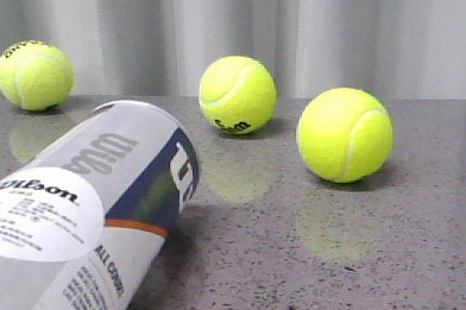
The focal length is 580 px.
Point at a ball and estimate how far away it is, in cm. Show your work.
Location: (35, 71)
Edges: (35, 40), (35, 109)
Size in the image = 109 − 40 = 69 px
True size ≈ 6.5 cm
Depth = focal length × true size ÷ size in the image = 580 × 6.5 ÷ 69 = 54.6 cm
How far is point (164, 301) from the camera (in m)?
0.289
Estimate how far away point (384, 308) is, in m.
0.285
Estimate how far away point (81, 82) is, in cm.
65.4
